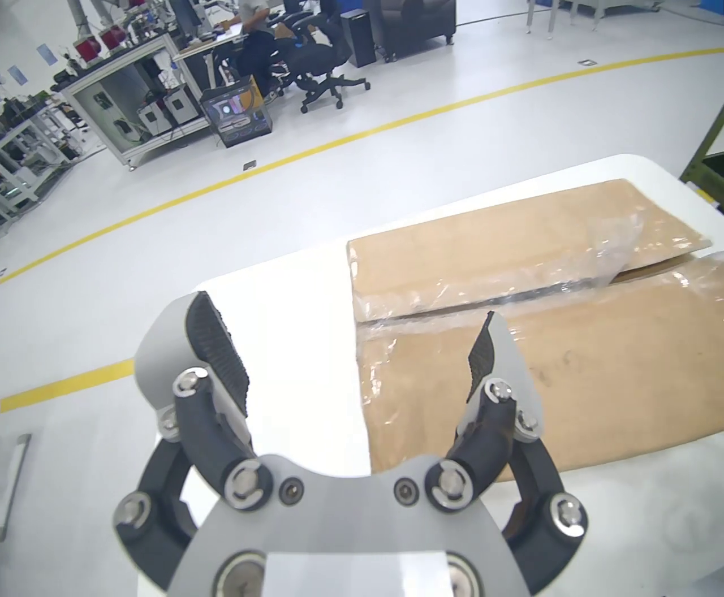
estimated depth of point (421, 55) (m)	2.67
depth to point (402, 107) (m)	2.12
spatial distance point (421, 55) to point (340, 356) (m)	3.55
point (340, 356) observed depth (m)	0.41
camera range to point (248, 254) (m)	1.55
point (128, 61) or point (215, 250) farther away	point (128, 61)
